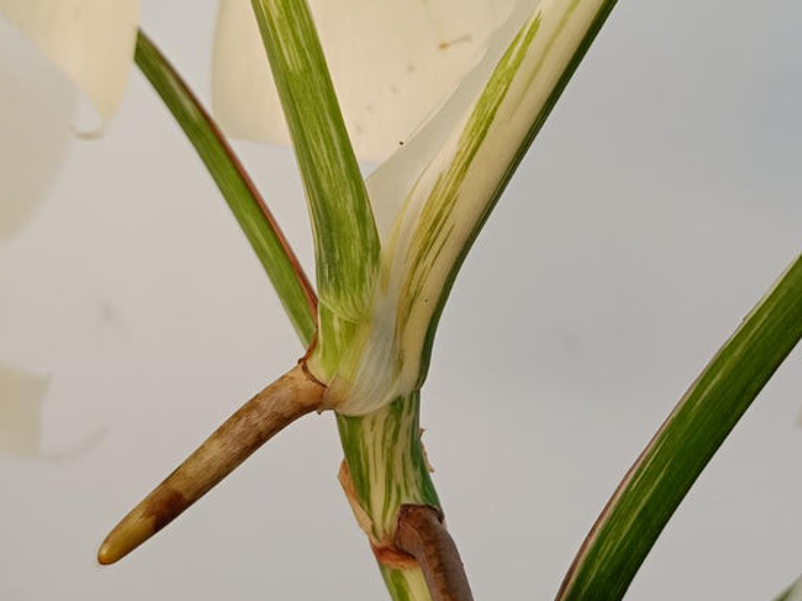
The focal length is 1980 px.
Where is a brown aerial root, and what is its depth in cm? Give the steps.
Pixel: (216, 458)
Opposite edges: (99, 560), (314, 378)
Apparent span = sqrt((314 - 99)**2 + (560 - 378)**2) = 282 px
True span ~ 4.9 cm
Depth = focal length * true span / apparent span = 1980 * 4.9 / 282 = 34.4 cm
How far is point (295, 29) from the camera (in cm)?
34.6
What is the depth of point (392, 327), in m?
0.364
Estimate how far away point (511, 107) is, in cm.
36.2
